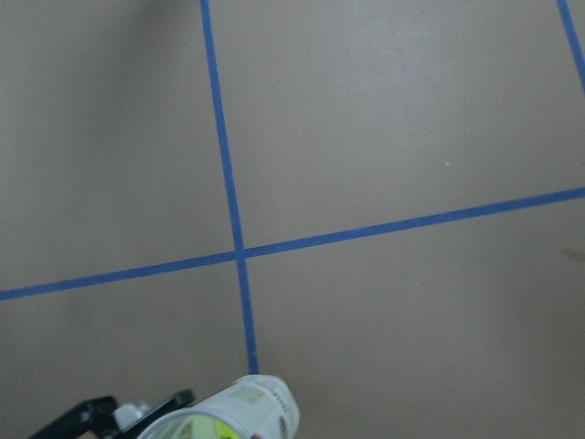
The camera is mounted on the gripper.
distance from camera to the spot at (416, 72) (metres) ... 0.47
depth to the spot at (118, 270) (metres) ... 0.47
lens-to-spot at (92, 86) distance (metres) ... 0.51
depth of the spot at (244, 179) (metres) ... 0.47
